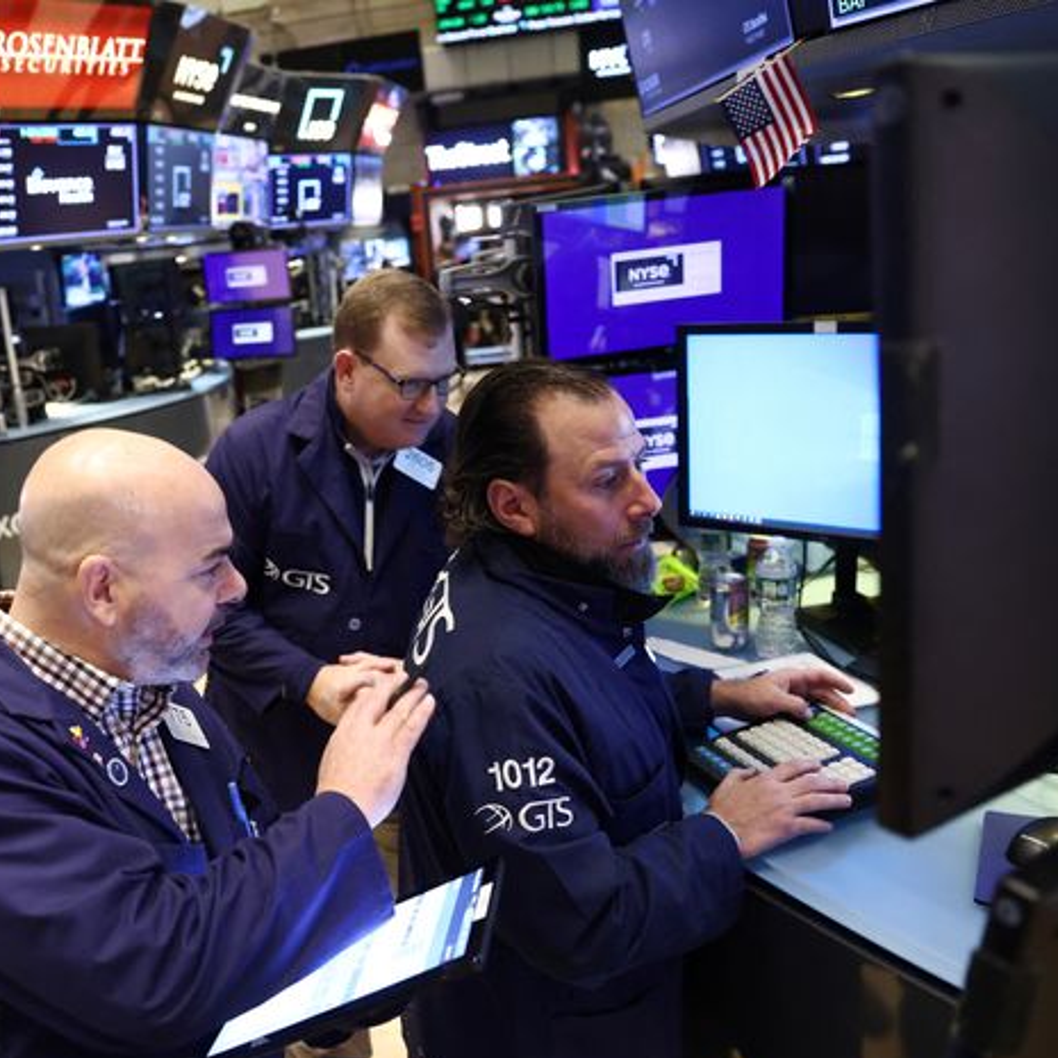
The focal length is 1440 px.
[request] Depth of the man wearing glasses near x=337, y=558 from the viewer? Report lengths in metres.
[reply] ~2.36 m
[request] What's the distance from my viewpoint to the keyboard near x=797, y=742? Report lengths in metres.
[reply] ~1.70 m
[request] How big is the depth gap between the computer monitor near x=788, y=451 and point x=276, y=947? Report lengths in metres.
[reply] ~0.80 m
